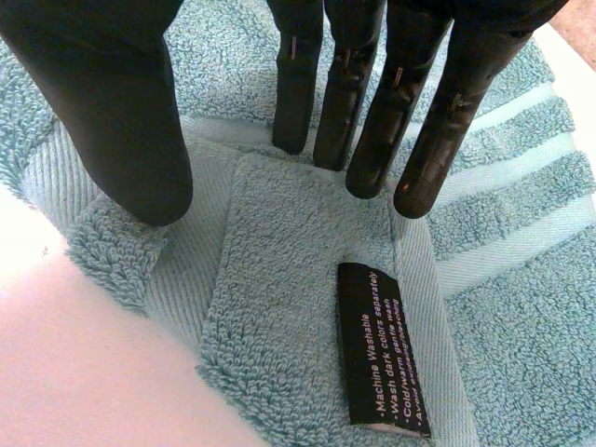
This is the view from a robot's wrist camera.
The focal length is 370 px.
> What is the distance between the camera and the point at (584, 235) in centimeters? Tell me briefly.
19.7 centimetres or so.
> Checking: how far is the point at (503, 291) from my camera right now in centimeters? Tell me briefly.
Roughly 17.1 centimetres.
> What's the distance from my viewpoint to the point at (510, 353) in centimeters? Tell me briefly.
Looks like 15.6 centimetres.
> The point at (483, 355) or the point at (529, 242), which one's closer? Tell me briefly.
Looks like the point at (483, 355).
